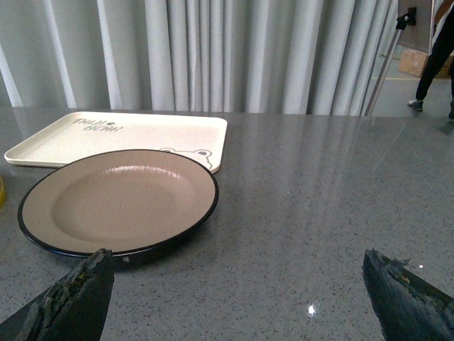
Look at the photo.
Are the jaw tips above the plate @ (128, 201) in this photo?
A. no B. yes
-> A.
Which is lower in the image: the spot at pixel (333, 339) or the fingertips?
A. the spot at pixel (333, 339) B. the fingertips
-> A.
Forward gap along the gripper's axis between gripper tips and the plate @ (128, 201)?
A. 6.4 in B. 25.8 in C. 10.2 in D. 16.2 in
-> C.
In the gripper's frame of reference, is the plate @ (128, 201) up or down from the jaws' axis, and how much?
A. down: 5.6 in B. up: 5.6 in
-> A.
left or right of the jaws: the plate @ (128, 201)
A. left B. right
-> A.
